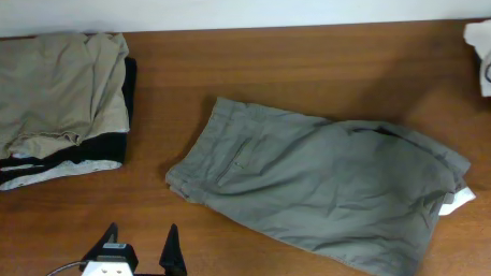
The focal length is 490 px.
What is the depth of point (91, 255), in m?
0.720
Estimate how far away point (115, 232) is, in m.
0.769
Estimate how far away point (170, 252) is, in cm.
70.5
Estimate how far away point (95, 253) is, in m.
0.721
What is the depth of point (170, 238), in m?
0.726
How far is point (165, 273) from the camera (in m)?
0.707
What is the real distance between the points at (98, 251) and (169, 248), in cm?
10.8
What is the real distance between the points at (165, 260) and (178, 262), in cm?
5.1
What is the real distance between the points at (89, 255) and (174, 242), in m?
0.123
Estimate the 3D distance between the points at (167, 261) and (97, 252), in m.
0.114
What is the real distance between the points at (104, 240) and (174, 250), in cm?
10.6
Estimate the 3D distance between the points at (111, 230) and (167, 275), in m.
0.122
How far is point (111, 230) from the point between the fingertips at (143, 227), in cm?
4.9
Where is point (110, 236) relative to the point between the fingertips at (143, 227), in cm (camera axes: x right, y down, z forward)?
-4.9, 1.4, -0.8
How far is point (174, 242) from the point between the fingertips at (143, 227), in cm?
5.7
